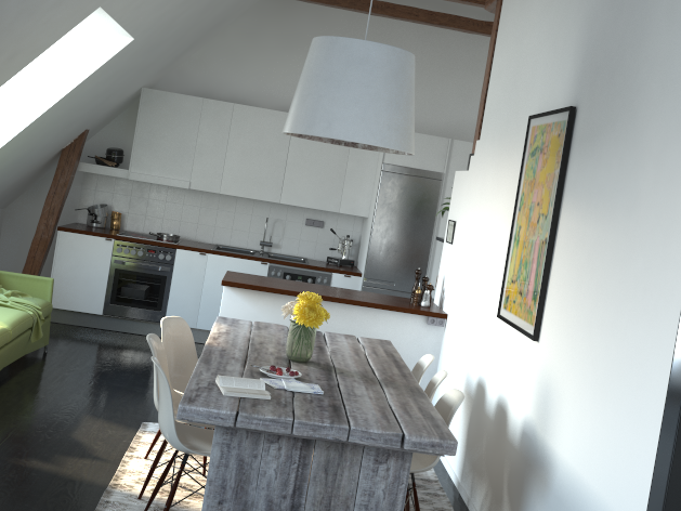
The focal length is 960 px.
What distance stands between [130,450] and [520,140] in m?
2.94

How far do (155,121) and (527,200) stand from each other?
17.0 feet

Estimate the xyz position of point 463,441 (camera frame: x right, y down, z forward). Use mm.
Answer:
(773, 1159, 6025)

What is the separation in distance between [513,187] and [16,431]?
3.27 m

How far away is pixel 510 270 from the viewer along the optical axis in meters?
5.41

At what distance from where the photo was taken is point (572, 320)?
14.1 ft

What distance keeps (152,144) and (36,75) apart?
2.15 m

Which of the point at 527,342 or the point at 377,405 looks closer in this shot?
the point at 377,405

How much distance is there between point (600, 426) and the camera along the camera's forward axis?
3767 mm

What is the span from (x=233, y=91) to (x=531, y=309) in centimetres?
580

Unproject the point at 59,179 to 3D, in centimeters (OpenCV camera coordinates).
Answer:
(-268, -73, 929)

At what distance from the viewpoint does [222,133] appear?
9.50m

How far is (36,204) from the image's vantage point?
990 cm

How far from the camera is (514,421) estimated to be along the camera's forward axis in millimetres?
4967

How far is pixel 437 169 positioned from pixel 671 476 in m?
7.57

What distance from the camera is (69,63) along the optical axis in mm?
7401

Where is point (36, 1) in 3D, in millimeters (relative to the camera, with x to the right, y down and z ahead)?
(-1595, -1334, 5075)

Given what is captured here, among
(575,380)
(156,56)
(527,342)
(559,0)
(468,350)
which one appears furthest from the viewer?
(156,56)

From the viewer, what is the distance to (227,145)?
9515mm

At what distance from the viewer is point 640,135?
378 centimetres

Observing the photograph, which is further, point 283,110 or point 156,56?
point 283,110

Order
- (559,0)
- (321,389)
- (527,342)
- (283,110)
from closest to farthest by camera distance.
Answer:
(321,389) → (527,342) → (559,0) → (283,110)
